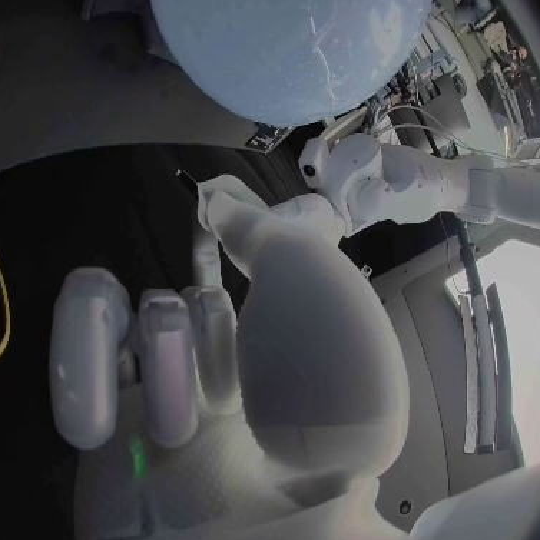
Question: What depth would a depth sensor at the camera report for pixel (x=400, y=331)? Roughly is fine.
Answer: approx. 1.83 m

Question: So which is further, pixel (x=118, y=268) or pixel (x=205, y=85)?
Answer: pixel (x=118, y=268)

Question: I need the actual distance from pixel (x=205, y=85) to pixel (x=248, y=142), not the on-screen one. Roughly is fine.
Answer: approx. 0.45 m

Question: Work out how far pixel (x=248, y=142) is from the camera's viewpoint. Roughly is fine.
Answer: approx. 0.50 m

Question: i need the depth for pixel (x=92, y=105)
Roughly is fine.
Answer: approx. 0.12 m

